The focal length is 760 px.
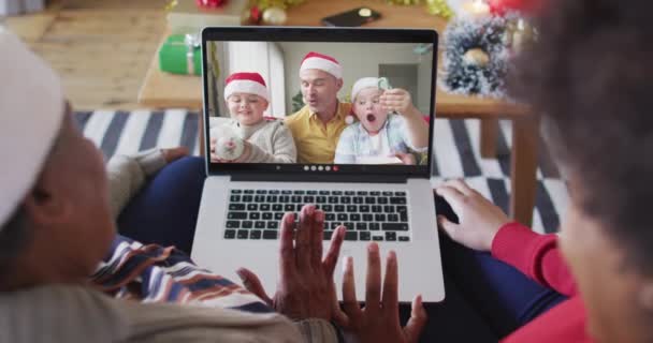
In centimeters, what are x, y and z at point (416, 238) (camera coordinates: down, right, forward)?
(10, 14, 118)

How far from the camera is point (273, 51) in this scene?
1.21 m

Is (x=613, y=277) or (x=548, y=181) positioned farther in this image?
(x=548, y=181)

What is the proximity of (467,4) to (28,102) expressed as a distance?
1.24 meters

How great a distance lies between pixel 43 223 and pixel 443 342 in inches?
25.8

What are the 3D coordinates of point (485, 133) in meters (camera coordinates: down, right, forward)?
(-0.11, 0.47, 2.25)

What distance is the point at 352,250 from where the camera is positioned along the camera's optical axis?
117 cm

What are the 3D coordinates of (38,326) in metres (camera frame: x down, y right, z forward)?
(0.13, -0.24, 0.64)

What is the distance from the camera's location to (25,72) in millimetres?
634

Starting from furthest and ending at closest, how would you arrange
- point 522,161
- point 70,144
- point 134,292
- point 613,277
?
1. point 522,161
2. point 134,292
3. point 70,144
4. point 613,277

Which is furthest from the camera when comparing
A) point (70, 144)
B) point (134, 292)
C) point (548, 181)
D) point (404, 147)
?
point (548, 181)

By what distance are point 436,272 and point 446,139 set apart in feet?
4.25

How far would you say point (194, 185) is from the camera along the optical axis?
1288 mm

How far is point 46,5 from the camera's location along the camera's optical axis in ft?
10.5

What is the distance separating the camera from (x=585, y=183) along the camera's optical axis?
52cm

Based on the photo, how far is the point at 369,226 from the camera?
120cm

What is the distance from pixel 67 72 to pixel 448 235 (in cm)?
196

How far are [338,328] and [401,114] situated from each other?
0.37m

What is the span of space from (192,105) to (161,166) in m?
0.23

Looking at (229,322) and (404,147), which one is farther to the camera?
(404,147)

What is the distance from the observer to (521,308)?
1.08m

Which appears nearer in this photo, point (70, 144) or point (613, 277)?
point (613, 277)

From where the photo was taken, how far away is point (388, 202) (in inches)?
48.8
